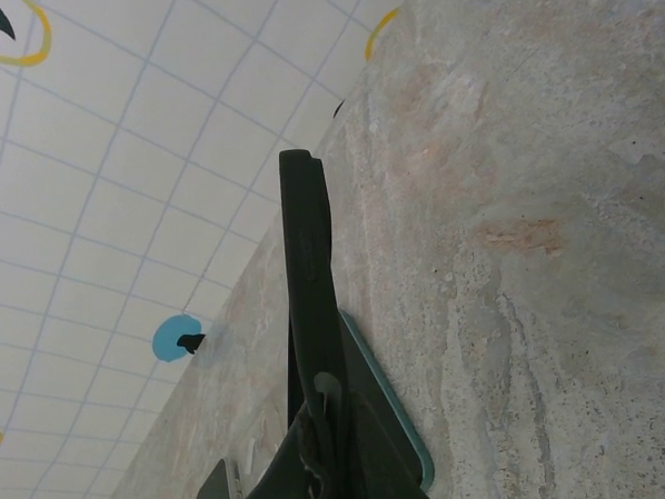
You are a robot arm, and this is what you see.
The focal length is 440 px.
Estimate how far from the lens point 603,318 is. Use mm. 183 mm
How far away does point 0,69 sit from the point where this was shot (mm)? 393 mm
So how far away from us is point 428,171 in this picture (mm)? 311 mm
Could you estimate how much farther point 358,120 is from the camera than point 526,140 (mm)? 180 mm
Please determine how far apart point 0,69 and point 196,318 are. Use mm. 352 mm
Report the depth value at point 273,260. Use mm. 488 mm
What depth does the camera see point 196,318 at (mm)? 601 mm
